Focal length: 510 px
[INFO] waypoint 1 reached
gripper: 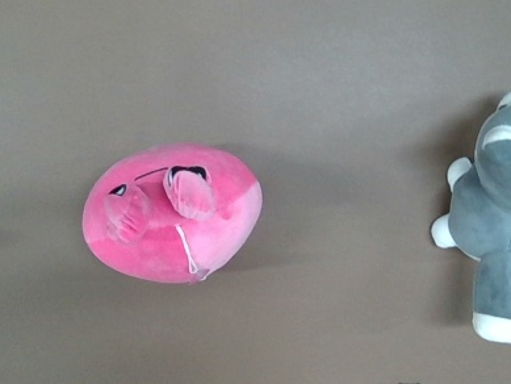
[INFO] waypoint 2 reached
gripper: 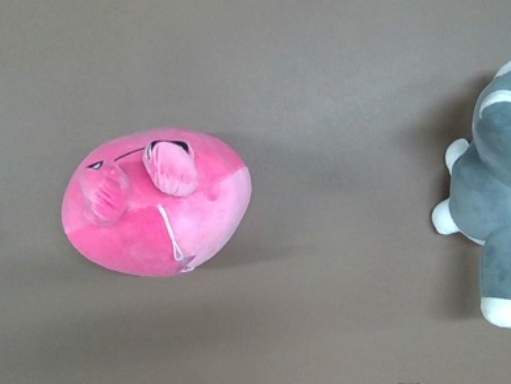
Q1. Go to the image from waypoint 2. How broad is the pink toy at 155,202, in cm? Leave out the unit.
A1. 17.1

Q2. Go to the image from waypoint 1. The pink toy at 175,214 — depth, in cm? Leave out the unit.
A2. 46.8

